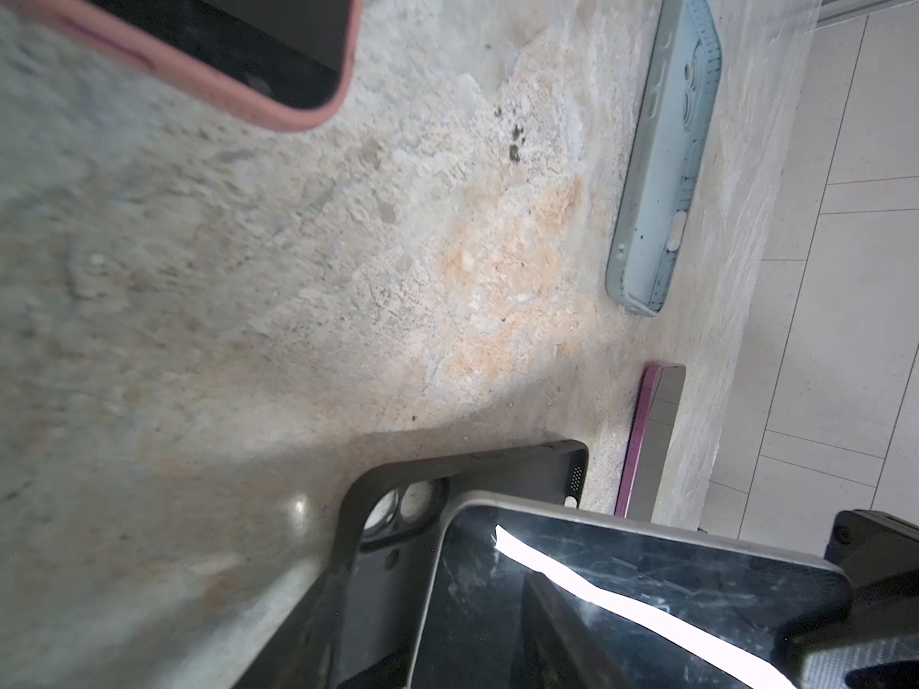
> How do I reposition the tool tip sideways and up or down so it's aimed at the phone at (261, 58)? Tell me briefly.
Correction is 1.1in left and 4.0in up.
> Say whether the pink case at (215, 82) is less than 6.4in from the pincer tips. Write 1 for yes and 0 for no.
1
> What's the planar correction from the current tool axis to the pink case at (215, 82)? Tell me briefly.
Move the gripper 1.4in left and 3.9in up.
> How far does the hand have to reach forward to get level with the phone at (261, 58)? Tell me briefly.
0.8in in the pointing direction.
